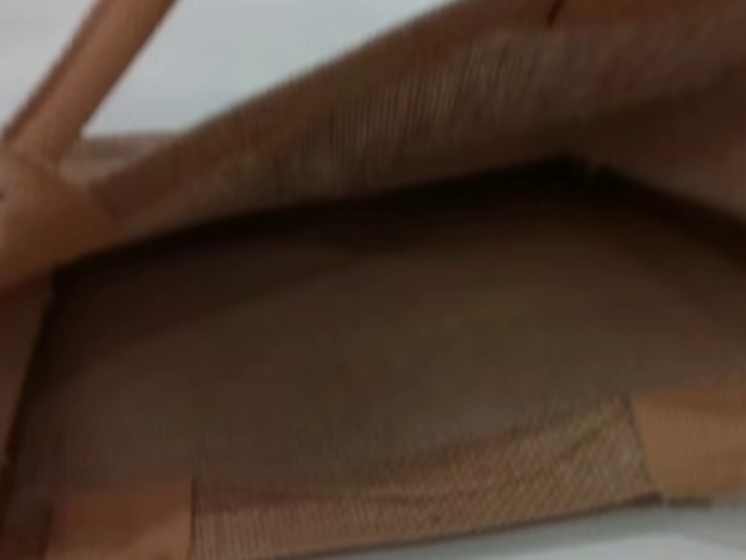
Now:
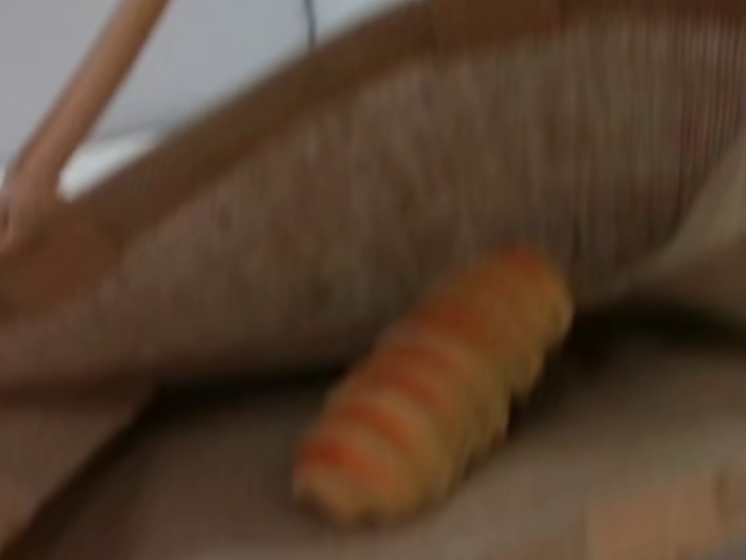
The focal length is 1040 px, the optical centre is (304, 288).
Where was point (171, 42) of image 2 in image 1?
out of view
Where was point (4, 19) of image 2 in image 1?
out of view
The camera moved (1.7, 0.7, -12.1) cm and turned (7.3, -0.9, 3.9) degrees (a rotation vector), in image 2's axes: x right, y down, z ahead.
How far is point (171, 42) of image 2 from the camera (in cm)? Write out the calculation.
Same point in image 1: out of view, so can't triangulate
Estimated depth ~ 92.2 cm
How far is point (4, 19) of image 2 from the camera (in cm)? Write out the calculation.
Same point in image 1: out of view, so can't triangulate
Estimated depth ~ 87.2 cm
